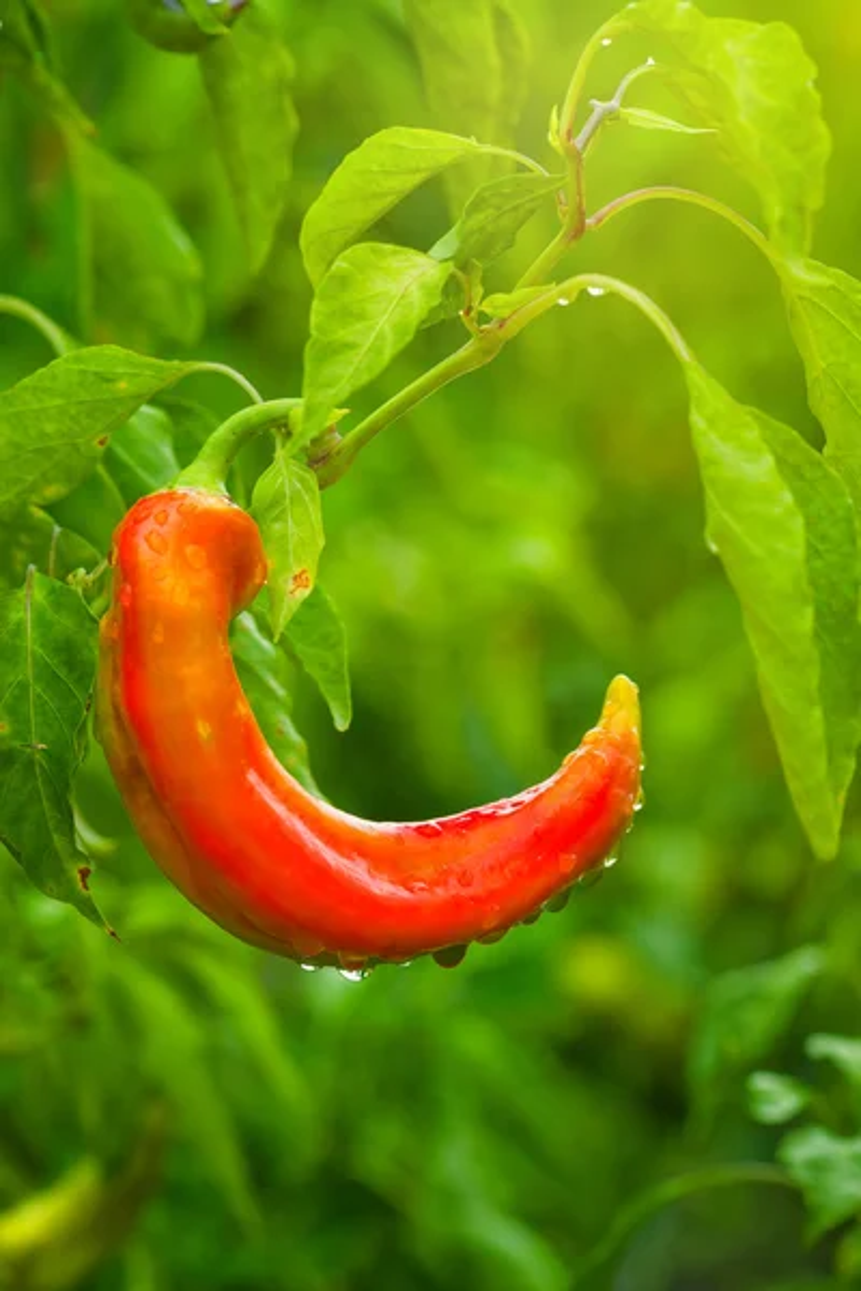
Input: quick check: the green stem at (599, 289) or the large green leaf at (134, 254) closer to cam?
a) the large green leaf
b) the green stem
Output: b
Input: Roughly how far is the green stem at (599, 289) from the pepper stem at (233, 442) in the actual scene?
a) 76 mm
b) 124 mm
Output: a
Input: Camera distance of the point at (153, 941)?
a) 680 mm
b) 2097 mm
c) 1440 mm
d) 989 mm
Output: d
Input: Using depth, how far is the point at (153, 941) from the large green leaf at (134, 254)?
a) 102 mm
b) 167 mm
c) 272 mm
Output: c
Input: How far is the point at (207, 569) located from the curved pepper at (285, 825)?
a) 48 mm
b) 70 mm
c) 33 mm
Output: a
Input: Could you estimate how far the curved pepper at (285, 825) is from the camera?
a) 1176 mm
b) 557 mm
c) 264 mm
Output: b
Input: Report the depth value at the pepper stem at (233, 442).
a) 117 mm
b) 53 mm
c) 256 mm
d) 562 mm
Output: d
